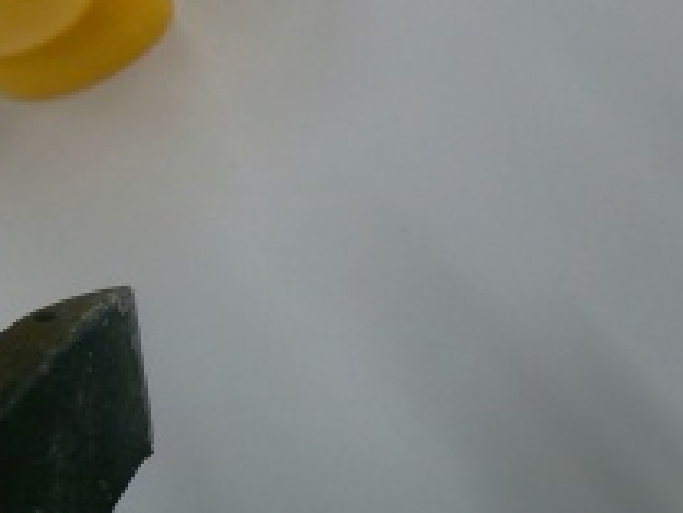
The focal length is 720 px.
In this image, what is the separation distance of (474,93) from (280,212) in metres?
0.052

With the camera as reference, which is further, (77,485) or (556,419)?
(556,419)

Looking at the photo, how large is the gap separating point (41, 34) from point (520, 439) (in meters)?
0.121

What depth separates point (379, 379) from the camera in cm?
14.7

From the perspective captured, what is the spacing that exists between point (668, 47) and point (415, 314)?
84 mm

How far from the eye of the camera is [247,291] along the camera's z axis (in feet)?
0.524

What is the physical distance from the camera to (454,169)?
0.157 m

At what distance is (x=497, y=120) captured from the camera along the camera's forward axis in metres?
0.159

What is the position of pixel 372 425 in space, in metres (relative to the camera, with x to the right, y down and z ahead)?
(0.007, 0.034, 0.144)

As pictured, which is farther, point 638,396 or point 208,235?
point 208,235

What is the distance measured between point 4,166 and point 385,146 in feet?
0.305

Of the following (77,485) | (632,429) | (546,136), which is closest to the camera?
(77,485)

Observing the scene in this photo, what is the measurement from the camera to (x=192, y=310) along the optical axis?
161 mm

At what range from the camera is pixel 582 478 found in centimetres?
13.1

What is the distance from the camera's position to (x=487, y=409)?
0.140 metres

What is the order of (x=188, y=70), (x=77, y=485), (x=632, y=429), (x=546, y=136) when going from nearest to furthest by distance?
1. (x=77, y=485)
2. (x=632, y=429)
3. (x=546, y=136)
4. (x=188, y=70)

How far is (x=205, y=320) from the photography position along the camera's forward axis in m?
0.160

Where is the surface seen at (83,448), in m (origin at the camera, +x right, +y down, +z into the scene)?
(-0.027, 0.021, 0.080)

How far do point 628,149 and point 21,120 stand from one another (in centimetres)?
14.6

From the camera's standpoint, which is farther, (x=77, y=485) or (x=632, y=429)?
(x=632, y=429)

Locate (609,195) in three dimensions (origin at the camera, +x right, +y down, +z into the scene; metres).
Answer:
(0.057, -0.013, 0.147)

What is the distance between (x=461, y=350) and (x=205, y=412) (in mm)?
55

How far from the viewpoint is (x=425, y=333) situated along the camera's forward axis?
14.7 centimetres
